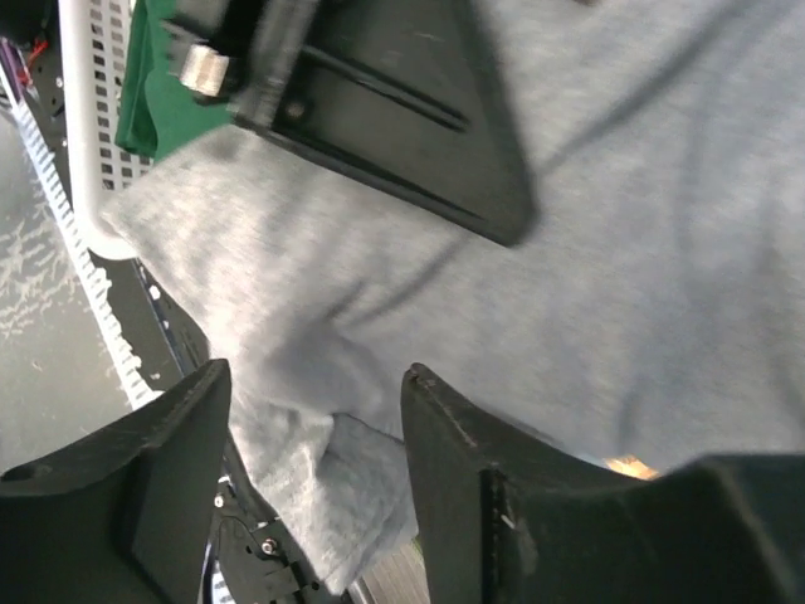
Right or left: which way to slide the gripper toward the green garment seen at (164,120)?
left
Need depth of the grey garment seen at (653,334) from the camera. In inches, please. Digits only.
6.1
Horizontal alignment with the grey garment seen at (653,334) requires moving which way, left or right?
right
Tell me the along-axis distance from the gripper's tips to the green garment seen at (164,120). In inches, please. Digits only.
8.4
